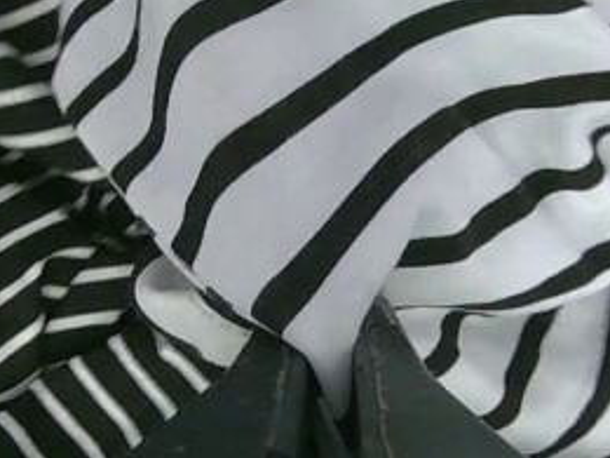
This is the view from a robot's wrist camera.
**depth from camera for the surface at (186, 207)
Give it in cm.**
Seen from the camera, the surface at (186, 207) lies at a depth of 14.4 centimeters.

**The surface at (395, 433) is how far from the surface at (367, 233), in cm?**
The 3D distance between the surface at (367, 233) and the surface at (395, 433) comes to 4.6 centimeters.

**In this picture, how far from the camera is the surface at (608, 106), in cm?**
The distance between the lens and the surface at (608, 106) is 14.0 centimeters.

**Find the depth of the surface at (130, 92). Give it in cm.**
Along the camera's viewing axis, the surface at (130, 92) is 15.5 centimeters out.

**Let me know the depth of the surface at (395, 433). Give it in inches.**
In this image, the depth of the surface at (395, 433) is roughly 3.5 inches.

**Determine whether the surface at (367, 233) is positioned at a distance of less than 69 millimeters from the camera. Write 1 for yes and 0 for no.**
0

